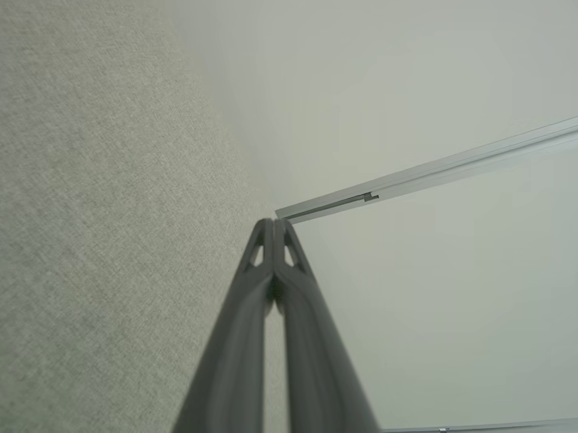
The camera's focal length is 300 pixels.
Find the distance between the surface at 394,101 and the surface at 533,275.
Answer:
0.594 metres
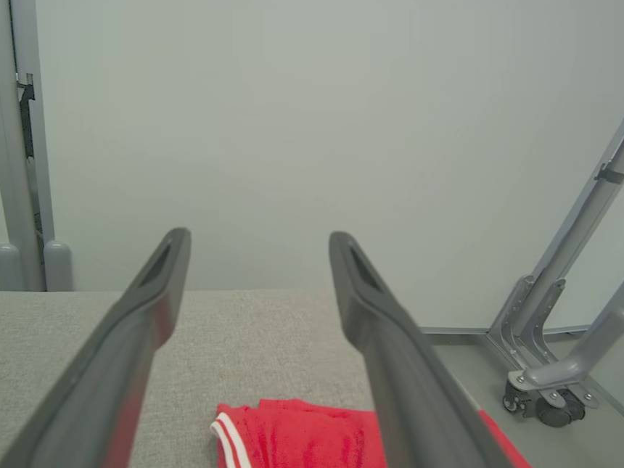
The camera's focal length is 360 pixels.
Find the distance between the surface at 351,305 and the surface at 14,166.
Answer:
0.568 metres
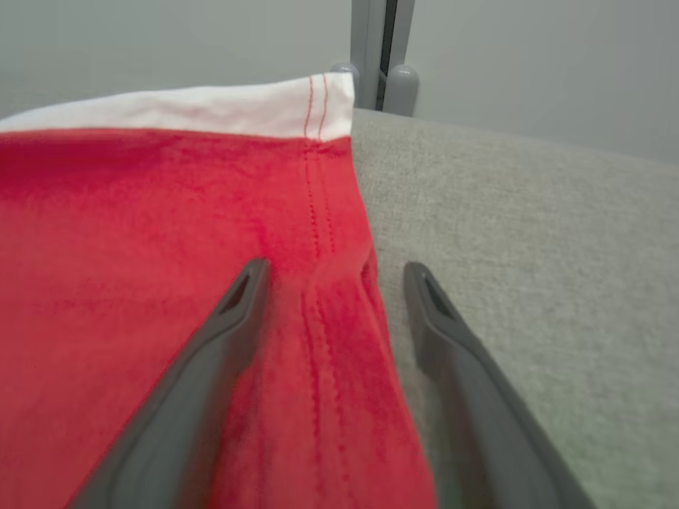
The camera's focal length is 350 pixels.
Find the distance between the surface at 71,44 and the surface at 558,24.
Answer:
0.604 metres
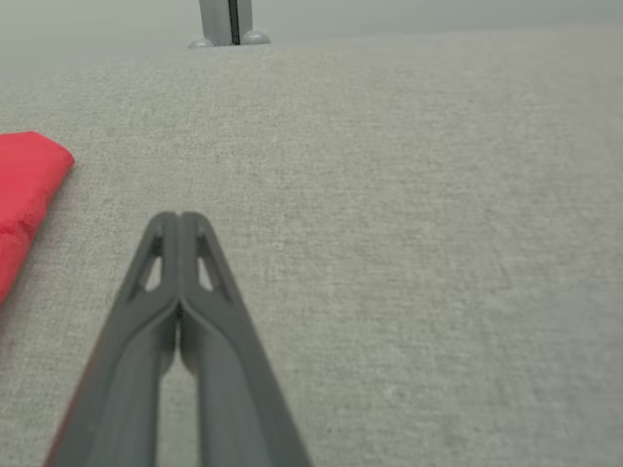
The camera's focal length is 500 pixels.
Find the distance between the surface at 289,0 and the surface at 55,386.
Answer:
0.572 metres
